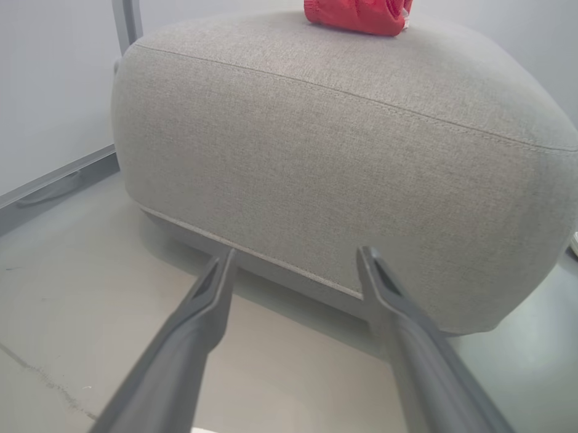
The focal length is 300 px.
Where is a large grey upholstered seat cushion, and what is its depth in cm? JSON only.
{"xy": [319, 140], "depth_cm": 27.1}
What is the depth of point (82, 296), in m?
0.42
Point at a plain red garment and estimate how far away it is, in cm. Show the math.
Location: (379, 14)
Opposite edges: (307, 18), (405, 18)
Size in the image = 405 - 307 = 98 px
Actual size ~ 10.9 cm
Depth = focal length * actual size / size in the image = 300 * 10.9 / 98 = 33.4 cm
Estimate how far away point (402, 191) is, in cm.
26.0
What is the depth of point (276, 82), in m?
0.28
